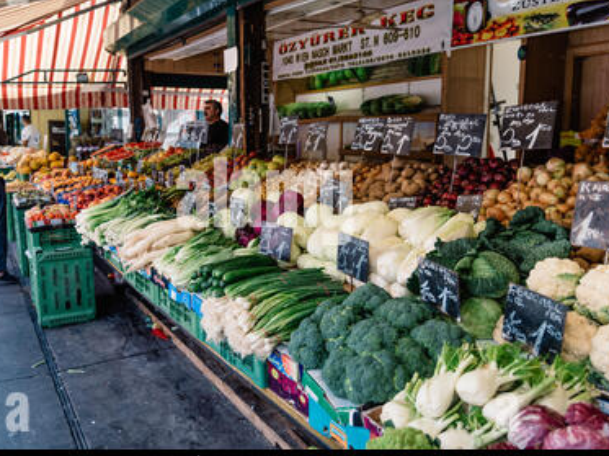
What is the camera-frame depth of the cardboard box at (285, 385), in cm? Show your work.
Opposite edges: (268, 361), (306, 416)
Real size across the line of sight ≈ 31.0 cm
Size in pixels = √((306 − 268)² + (416 − 361)²) = 67 px
Focal length ≈ 540 px
Distance = focal length × real size ÷ size in pixels = 540 × 31.0 ÷ 67 = 249.9 cm
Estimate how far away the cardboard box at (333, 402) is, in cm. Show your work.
Opposite edges: (303, 372), (361, 426)
Real size across the line of sight ≈ 30.5 cm
Size in pixels = √((361 − 303)² + (426 − 372)²) = 79 px
Distance = focal length × real size ÷ size in pixels = 540 × 30.5 ÷ 79 = 208.5 cm
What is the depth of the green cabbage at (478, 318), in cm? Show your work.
Opposite edges: (460, 314), (502, 314)
Real size across the line of sight ≈ 16.7 cm
Size in pixels = 502 − 460 = 42 px
Distance = focal length × real size ÷ size in pixels = 540 × 16.7 ÷ 42 = 214.7 cm
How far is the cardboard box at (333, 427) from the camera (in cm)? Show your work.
Opposite edges: (308, 411), (366, 443)
Real size across the line of sight ≈ 25.8 cm
Size in pixels = √((366 − 308)² + (443 − 411)²) = 66 px
Distance = focal length × real size ÷ size in pixels = 540 × 25.8 ÷ 66 = 211.1 cm
